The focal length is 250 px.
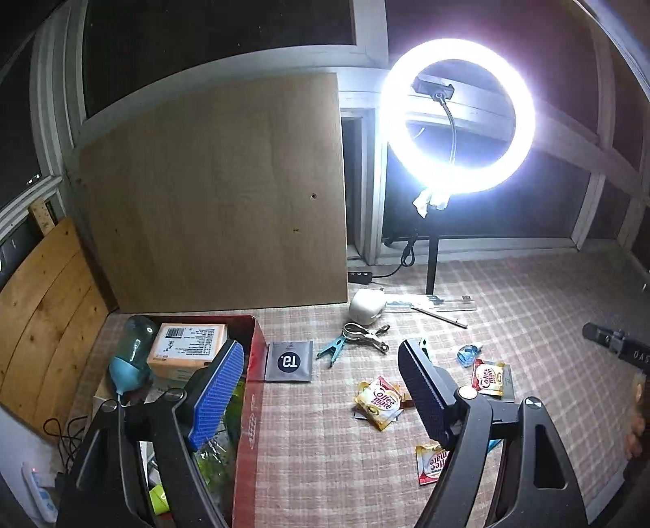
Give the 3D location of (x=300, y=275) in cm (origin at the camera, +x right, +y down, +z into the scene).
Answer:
(-3.7, 0.1, 44.9)

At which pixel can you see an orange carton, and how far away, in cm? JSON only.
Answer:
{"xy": [187, 345], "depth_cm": 30.2}

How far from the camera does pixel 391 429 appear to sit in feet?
0.943

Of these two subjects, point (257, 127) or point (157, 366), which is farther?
point (257, 127)

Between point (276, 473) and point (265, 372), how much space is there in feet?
0.540

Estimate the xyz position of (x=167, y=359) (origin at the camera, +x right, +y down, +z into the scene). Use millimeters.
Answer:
(-208, 115, 276)

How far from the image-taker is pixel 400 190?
0.482 m

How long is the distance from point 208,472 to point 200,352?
0.528 ft

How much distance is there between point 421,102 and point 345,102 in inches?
5.18

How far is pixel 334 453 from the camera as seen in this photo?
268 millimetres

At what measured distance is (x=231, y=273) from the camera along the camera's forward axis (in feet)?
1.448

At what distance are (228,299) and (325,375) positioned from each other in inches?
9.42

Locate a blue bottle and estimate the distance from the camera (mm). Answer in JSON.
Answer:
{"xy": [134, 349], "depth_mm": 288}

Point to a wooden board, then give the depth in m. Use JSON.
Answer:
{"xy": [215, 195], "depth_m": 0.372}

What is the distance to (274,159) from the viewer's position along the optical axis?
35.2 centimetres

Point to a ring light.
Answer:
(457, 116)

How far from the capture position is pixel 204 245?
1.352 ft

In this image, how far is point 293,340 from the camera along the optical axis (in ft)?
1.379

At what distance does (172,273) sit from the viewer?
0.434 metres

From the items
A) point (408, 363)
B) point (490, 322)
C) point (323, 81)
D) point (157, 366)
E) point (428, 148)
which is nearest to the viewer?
point (408, 363)

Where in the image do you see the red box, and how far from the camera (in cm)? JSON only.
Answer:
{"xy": [248, 406], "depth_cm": 25.8}
